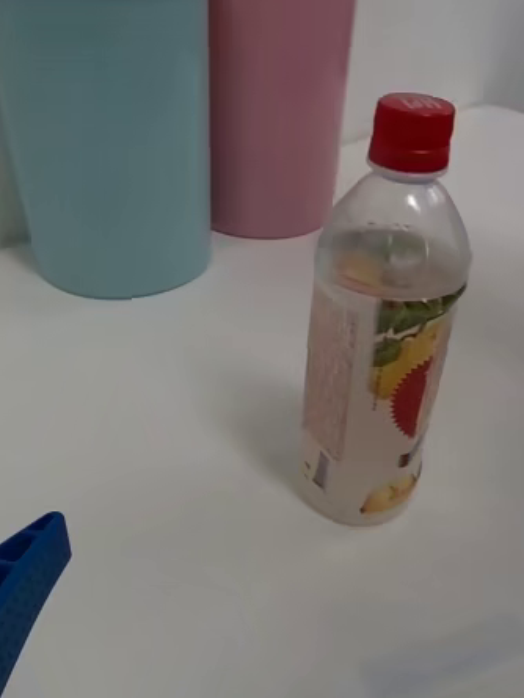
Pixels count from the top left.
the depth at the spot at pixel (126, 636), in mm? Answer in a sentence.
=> The spot at pixel (126, 636) is at a depth of 278 mm.
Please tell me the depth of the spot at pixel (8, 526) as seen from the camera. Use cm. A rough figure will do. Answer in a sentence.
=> The camera sees the spot at pixel (8, 526) at a depth of 33 cm.
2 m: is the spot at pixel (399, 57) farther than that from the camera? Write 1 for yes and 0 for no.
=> 0
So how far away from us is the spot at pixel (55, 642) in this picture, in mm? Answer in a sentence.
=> The camera sees the spot at pixel (55, 642) at a depth of 277 mm.
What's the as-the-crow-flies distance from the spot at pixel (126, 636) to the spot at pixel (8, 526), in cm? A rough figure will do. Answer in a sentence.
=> The direct distance between the spot at pixel (126, 636) and the spot at pixel (8, 526) works out to 9 cm.
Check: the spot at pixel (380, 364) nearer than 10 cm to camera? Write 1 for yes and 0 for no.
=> 0
